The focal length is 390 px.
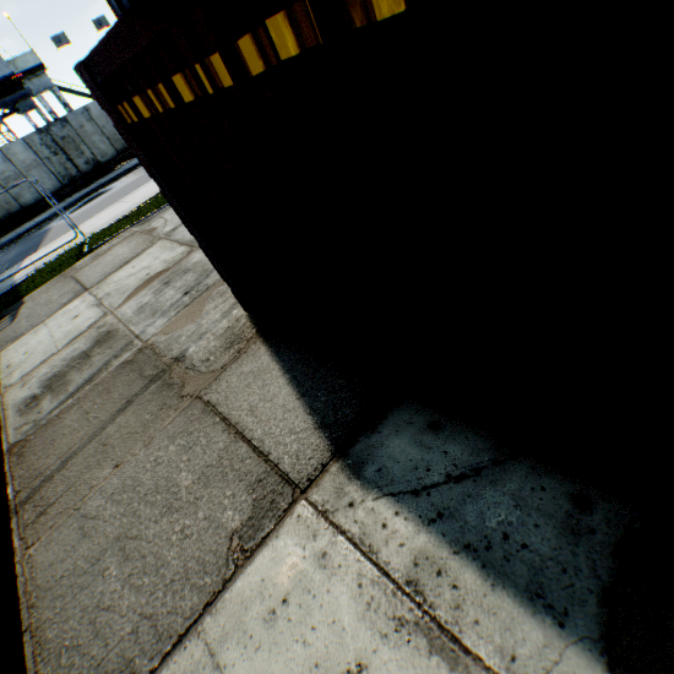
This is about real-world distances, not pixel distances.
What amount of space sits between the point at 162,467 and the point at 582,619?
11.2ft

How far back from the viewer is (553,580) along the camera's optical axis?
6.92ft

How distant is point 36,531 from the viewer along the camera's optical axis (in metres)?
3.86

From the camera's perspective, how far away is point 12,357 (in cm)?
744

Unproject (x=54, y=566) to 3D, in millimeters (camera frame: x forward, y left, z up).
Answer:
(3462, 2439, -1977)

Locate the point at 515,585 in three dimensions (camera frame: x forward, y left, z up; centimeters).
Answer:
(215, -95, -132)

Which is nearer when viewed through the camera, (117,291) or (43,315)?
(117,291)

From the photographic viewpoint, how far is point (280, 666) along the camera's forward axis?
2.32 m

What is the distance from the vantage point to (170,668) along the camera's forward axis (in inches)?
99.6

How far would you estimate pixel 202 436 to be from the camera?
3.89 m

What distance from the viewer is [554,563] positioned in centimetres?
216

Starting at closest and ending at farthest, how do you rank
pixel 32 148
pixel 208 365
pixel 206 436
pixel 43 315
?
pixel 206 436, pixel 208 365, pixel 43 315, pixel 32 148

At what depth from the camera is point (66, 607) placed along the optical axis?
10.3 feet

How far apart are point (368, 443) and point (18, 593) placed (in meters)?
3.23

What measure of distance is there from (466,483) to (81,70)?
14.9 feet

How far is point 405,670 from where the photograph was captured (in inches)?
82.2

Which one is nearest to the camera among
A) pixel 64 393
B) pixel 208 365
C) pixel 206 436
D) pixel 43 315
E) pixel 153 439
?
pixel 206 436

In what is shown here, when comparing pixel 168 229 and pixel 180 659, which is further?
pixel 168 229

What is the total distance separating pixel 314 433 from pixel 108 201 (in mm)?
18463

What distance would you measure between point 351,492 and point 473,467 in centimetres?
88

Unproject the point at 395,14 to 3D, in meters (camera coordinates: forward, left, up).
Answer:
(1.28, -0.20, 1.09)

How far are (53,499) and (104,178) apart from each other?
23801mm

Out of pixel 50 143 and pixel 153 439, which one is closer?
pixel 153 439
